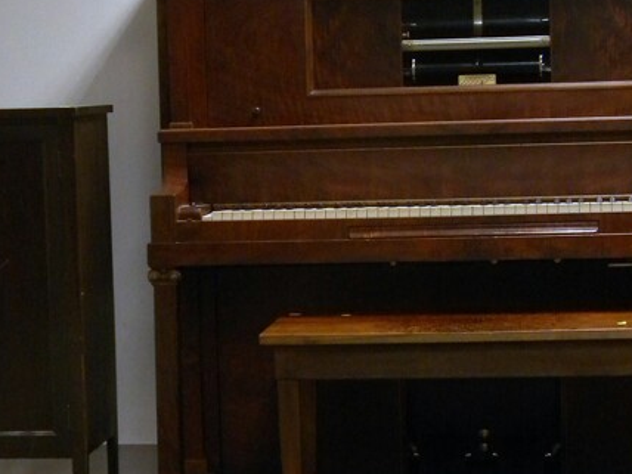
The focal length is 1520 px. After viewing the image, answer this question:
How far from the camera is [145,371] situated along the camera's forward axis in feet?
14.8

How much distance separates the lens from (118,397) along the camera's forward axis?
14.9 ft

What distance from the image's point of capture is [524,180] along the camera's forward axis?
3.79 m

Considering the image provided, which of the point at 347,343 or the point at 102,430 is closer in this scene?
the point at 347,343

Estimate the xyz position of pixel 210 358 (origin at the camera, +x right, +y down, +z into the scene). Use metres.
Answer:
(-0.29, 0.33, 4.11)

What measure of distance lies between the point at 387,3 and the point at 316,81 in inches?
10.8

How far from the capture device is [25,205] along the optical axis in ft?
12.8

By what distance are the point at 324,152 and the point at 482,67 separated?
0.48 meters

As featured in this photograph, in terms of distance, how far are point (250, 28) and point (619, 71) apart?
959 millimetres

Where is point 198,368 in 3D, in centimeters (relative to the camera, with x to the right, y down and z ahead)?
(-32, 36, 410)

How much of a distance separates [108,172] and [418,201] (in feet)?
3.22

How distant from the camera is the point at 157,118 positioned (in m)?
4.40

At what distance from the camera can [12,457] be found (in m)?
3.96

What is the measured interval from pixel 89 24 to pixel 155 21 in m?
0.20

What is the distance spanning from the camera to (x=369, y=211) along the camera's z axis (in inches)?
146

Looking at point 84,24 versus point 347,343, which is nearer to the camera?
point 347,343

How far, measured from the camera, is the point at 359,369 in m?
3.47

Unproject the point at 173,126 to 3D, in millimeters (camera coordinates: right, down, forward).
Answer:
(-366, -285, 3906)

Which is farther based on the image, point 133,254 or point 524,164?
point 133,254

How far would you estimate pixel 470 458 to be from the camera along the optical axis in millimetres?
3993

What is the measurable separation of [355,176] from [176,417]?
2.51ft
